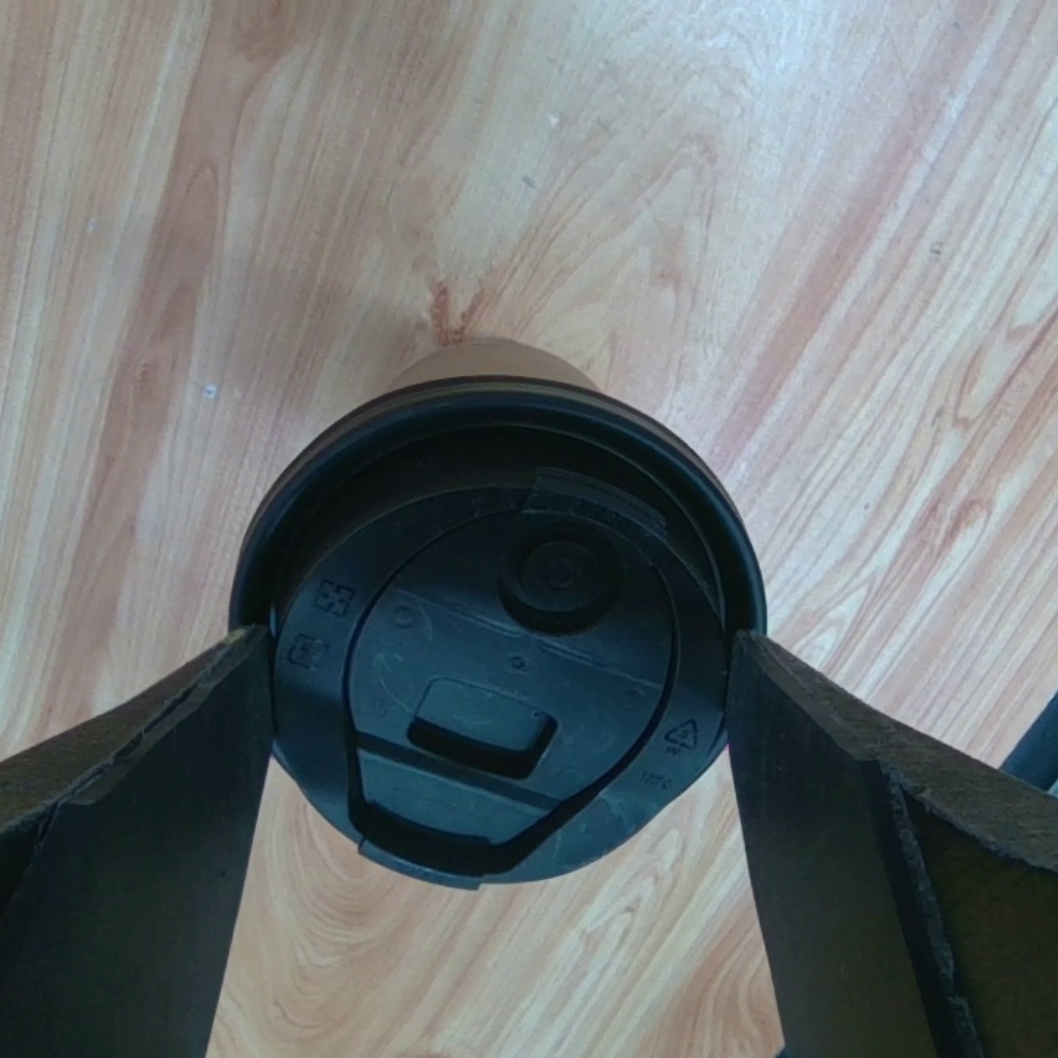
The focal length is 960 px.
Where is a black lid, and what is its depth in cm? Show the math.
Position in the image: (503, 578)
Edge pixels: (296, 779), (697, 458)
Size in pixels = √((697 − 296)² + (779 − 458)²) = 514 px
Actual size ≈ 8.1 cm
Distance from the camera = focal length × actual size ÷ size in pixels = 960 × 8.1 ÷ 514 = 15.1 cm
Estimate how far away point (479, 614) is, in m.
0.14
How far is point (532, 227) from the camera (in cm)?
21.8
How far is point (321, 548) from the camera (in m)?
0.14
